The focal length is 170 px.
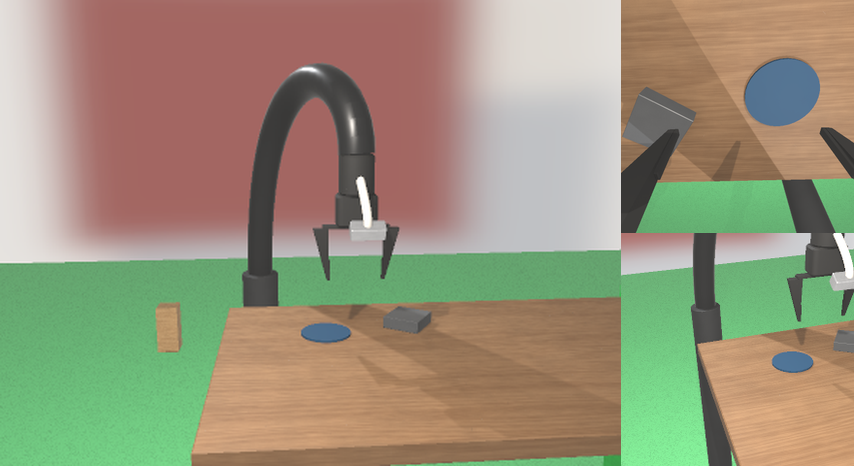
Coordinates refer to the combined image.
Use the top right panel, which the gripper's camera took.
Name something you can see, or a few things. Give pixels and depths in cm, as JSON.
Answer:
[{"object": "coaster", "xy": [781, 92], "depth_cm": 21.5}, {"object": "box", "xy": [657, 118], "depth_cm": 21.0}]

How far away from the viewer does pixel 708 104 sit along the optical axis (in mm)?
227

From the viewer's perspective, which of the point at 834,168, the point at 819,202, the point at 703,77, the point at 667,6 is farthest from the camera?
the point at 819,202

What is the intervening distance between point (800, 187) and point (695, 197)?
162.1cm

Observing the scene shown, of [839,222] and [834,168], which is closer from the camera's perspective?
[834,168]

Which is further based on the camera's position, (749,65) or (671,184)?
(671,184)

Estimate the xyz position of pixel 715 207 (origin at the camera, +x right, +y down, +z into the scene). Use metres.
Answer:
(-0.252, 1.021, 1.945)

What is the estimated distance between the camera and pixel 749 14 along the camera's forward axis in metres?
0.173

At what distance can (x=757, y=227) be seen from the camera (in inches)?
87.37

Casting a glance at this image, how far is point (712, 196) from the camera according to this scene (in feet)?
6.026

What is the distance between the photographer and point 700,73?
0.204 meters

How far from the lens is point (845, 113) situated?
24.0 centimetres

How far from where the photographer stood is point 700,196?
1827 millimetres

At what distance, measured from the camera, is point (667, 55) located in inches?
7.53

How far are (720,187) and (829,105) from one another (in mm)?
1716

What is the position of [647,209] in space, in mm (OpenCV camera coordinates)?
(-1034, 1066, 1950)

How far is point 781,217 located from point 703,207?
3.077ft

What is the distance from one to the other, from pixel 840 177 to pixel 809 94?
18.9cm
